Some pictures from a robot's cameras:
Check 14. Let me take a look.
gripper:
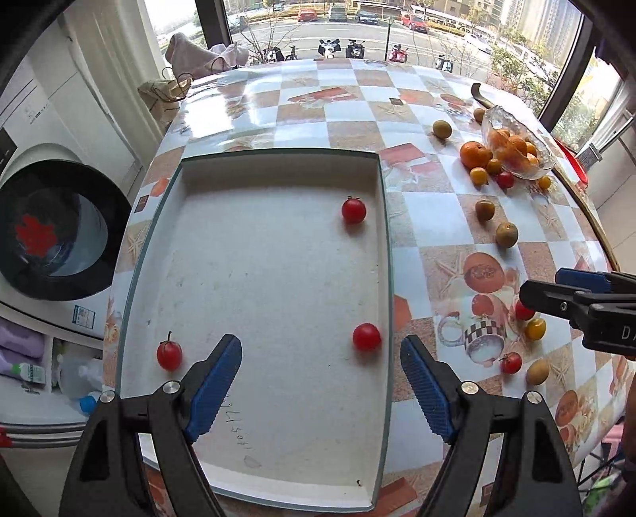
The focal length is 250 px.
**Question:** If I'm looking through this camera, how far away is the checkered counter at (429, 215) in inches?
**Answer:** 8.7 inches.

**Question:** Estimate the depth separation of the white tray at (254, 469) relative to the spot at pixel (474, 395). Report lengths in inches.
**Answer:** 3.1 inches.

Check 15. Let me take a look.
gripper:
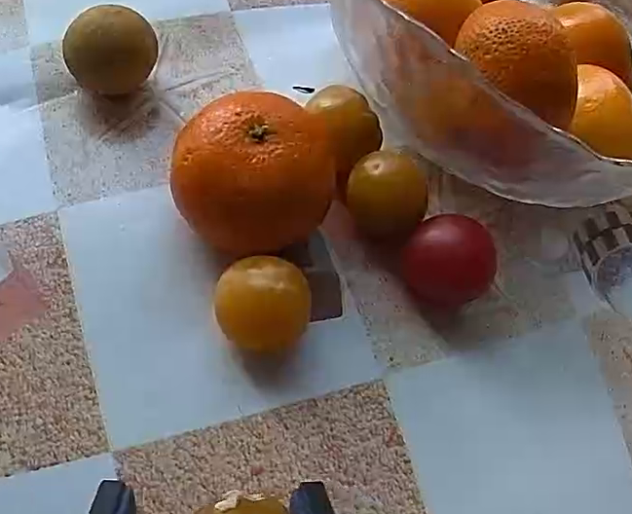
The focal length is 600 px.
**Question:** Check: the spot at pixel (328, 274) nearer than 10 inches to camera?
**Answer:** Yes.

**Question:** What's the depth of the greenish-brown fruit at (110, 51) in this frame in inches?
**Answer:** 5.9 inches.

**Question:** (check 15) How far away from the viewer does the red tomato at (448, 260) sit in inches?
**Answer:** 5.6 inches.

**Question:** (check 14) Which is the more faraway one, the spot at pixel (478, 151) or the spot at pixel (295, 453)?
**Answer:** The spot at pixel (478, 151).

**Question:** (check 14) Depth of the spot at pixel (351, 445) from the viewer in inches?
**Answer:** 5.8 inches.

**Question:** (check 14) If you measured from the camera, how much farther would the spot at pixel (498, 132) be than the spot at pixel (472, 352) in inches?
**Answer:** 1.5 inches.

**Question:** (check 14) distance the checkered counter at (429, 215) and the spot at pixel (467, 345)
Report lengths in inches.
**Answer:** 5.1 inches.

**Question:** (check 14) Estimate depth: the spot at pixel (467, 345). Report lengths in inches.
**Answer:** 6.9 inches.

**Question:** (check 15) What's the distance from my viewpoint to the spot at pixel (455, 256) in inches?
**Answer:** 5.6 inches.

